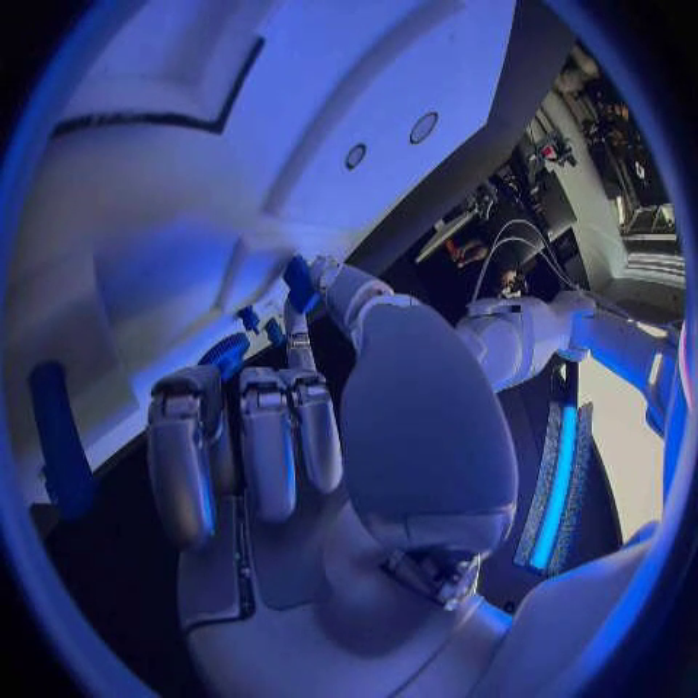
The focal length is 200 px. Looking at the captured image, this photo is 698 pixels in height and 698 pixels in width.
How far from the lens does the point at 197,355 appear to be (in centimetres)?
13.2

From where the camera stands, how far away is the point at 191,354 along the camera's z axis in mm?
122

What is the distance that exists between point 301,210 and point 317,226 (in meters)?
0.022

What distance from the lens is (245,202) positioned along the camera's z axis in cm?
6.0

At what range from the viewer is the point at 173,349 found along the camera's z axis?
0.316 feet

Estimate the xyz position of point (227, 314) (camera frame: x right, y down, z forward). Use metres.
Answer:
(-0.081, -0.019, 0.123)

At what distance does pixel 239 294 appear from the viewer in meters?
0.105

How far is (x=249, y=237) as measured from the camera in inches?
3.00

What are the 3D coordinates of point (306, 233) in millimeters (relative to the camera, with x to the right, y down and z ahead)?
(-22, -54, 106)

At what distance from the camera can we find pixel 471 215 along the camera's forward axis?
113.0 centimetres

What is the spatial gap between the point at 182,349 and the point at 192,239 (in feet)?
0.267

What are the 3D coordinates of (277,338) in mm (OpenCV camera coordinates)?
(-72, -9, 206)

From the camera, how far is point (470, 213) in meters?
1.121

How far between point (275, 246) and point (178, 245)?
0.053 m

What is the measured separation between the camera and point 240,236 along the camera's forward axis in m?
0.072

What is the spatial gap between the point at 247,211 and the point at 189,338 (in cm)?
8.2
